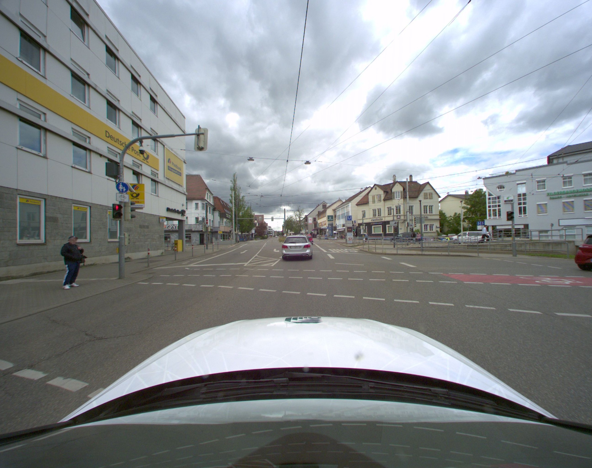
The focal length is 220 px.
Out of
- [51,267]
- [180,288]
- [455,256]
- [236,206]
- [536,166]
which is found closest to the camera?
[180,288]

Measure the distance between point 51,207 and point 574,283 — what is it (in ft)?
64.4

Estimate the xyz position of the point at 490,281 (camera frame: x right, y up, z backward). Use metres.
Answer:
(5.88, -1.48, -6.84)

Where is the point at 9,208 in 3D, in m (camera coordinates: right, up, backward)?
(-11.06, 0.92, -8.44)

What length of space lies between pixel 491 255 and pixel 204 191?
48.6 m

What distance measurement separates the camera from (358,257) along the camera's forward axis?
1405cm

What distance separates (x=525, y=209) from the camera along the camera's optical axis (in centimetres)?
3173

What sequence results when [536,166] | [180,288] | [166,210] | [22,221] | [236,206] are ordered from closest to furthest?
[180,288] → [22,221] → [166,210] → [536,166] → [236,206]

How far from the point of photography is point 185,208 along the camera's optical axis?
24.6m

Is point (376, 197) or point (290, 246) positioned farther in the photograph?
point (376, 197)

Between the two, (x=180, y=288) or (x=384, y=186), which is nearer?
(x=180, y=288)

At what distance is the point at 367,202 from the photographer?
5225 cm

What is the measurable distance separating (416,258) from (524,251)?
12015 millimetres

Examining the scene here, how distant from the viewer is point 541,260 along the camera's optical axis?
11.3 m

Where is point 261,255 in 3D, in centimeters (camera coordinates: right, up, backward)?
(-289, -169, -1674)

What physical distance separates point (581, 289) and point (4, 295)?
1557 centimetres

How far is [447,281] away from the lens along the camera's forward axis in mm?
6849

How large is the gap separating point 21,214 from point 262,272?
9.90 metres

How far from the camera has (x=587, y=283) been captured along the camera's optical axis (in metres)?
6.43

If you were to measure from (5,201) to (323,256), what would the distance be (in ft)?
47.0

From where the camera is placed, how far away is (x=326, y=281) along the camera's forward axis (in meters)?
7.01

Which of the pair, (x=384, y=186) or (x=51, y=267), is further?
(x=384, y=186)

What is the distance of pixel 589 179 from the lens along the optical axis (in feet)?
90.8
